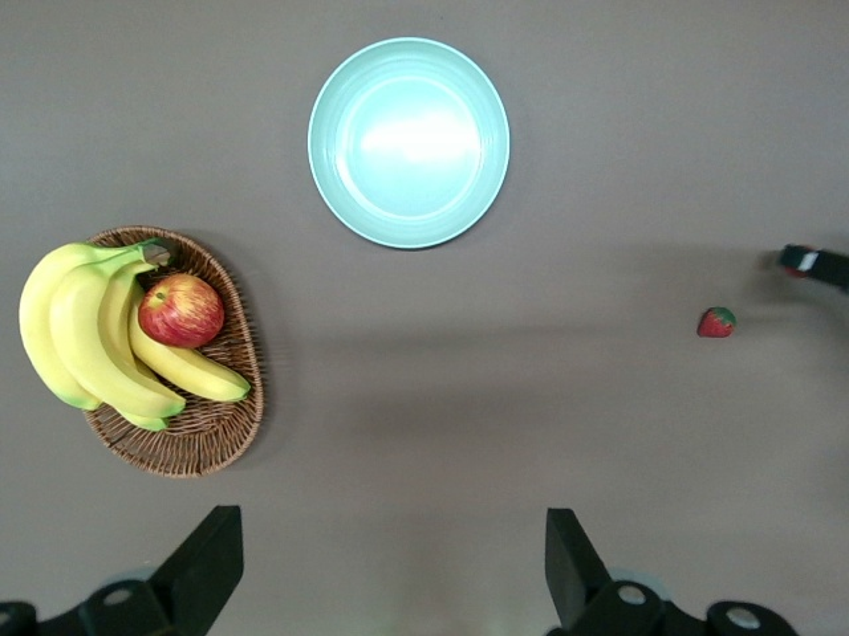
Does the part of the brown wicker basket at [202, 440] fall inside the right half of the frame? no
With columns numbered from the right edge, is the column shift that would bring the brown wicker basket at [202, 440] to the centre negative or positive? negative
